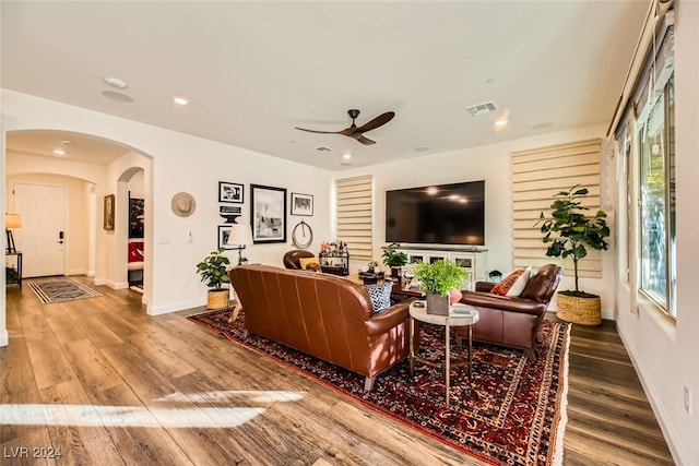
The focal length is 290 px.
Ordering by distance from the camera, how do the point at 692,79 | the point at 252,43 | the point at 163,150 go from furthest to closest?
the point at 163,150 → the point at 252,43 → the point at 692,79

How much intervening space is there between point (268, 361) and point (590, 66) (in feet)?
13.0

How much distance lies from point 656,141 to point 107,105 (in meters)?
5.53

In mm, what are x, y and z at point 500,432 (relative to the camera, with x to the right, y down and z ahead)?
(919, 1215, 1791)

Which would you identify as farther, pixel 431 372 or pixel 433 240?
pixel 433 240

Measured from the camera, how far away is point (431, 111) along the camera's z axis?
364 cm

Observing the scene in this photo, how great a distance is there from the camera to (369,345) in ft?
7.22

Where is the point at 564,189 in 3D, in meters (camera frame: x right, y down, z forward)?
(3.13, -0.64, 4.30)

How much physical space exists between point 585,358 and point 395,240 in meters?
3.49

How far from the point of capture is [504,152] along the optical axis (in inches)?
190

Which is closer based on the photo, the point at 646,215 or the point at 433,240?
the point at 646,215

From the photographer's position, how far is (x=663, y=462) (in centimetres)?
158

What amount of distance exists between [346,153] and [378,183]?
116 centimetres

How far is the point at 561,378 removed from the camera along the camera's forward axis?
8.04 feet

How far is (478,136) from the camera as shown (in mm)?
4594

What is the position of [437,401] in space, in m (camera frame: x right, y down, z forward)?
(0.63, 1.21, 2.11)

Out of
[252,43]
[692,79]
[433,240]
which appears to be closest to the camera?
[692,79]

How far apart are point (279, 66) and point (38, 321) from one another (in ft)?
14.8

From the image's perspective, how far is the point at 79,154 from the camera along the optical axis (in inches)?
224

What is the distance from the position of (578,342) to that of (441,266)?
2340 millimetres

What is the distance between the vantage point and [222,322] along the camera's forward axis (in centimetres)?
388

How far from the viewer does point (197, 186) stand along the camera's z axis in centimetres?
477

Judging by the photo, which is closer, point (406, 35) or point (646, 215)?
point (406, 35)
